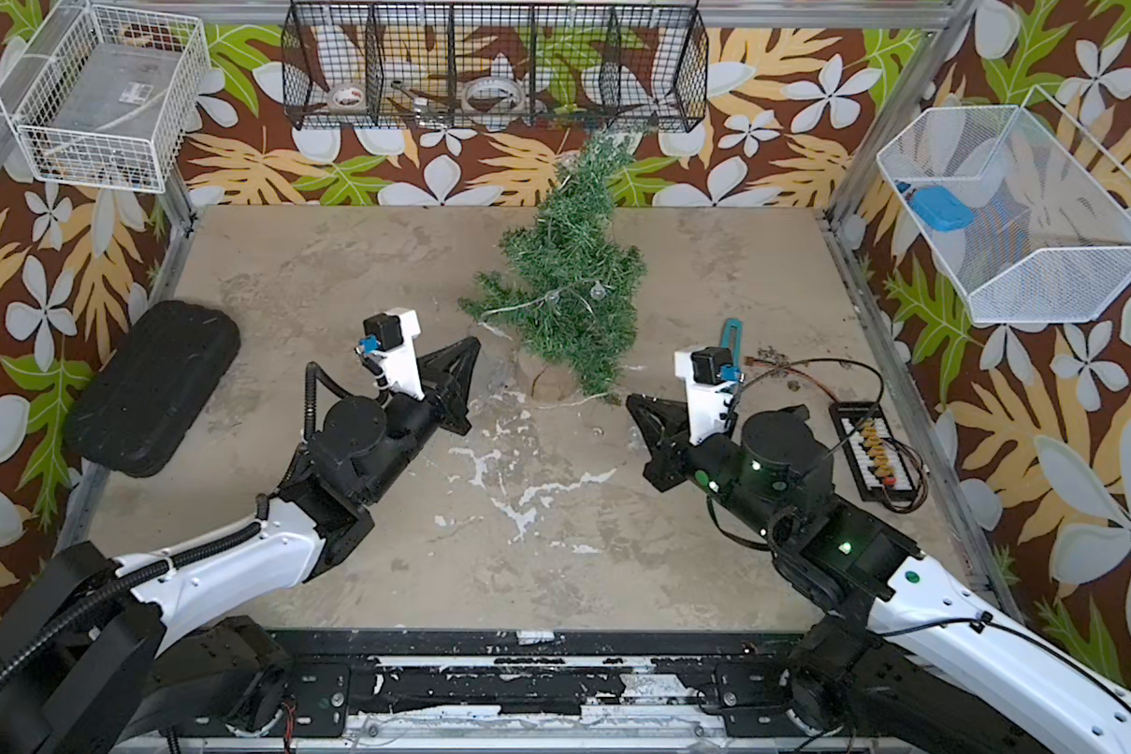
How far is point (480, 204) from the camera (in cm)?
125.6
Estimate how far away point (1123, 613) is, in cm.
70.6
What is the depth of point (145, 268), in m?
1.16
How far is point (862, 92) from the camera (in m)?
1.08
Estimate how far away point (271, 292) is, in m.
1.12
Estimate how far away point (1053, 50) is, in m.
0.81
